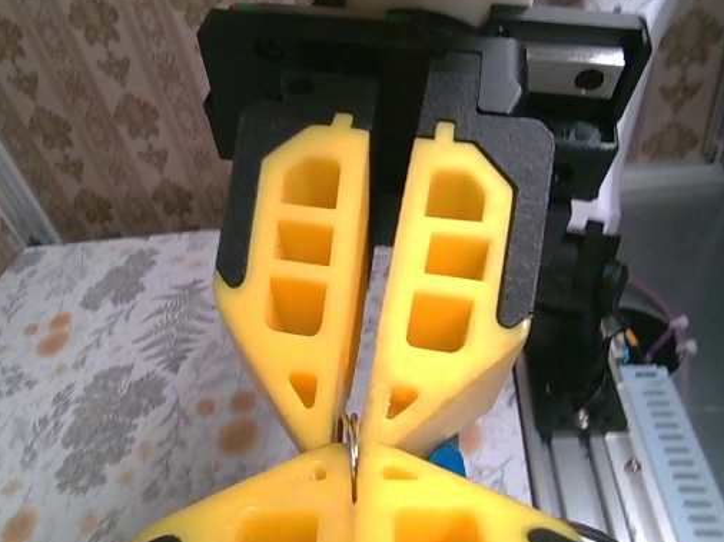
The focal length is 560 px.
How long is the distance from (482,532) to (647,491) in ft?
1.40

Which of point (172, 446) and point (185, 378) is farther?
point (185, 378)

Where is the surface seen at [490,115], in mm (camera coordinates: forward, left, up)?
(109, -25, 30)

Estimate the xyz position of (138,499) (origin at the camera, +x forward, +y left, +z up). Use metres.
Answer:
(0.482, 0.197, -0.201)

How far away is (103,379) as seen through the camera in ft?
1.98

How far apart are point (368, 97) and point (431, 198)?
2.5 cm

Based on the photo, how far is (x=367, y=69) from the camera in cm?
12.0

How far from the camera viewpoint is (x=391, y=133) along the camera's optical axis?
5.19 inches

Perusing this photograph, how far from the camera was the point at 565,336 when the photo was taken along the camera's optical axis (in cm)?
48.5

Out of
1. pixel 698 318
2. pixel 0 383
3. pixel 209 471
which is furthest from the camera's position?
pixel 0 383

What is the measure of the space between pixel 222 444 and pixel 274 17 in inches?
18.23

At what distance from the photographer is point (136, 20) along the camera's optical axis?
680mm

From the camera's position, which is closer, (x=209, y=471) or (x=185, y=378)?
(x=209, y=471)

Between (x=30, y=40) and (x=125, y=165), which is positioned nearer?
(x=30, y=40)

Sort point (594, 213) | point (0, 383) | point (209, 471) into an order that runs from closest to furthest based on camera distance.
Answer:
point (594, 213) → point (209, 471) → point (0, 383)

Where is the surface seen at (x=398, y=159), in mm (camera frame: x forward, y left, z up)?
(137, -9, 27)

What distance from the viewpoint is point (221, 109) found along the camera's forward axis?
13.5 centimetres

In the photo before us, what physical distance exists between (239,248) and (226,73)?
4.7 centimetres

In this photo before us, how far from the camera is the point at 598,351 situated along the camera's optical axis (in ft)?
1.63

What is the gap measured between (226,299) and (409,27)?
2.71 inches

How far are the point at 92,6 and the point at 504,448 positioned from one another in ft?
2.26

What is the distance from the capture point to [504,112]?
0.357ft

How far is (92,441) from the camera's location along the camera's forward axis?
53.9 cm
